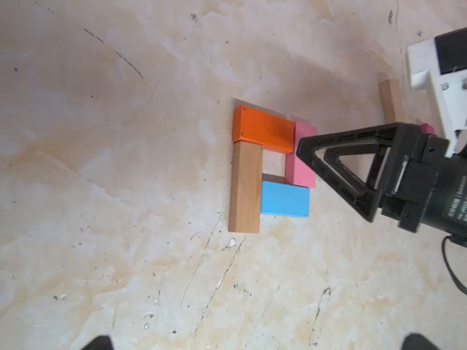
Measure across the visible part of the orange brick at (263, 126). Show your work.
Real size ≈ 3.0 cm
Edge pixels: (260, 145), (267, 113)
Size in pixels = √((267 - 260)² + (145 - 113)²) = 33 px
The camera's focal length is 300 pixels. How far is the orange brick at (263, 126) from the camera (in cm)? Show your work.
Depth = focal length × real size / size in pixels = 300 × 3.0 / 33 = 27.3 cm
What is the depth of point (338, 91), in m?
0.35
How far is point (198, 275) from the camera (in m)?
0.24
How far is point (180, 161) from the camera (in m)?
0.24
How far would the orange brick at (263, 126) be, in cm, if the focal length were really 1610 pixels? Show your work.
Depth = focal length × real size / size in pixels = 1610 × 3.0 / 33 = 146.4 cm
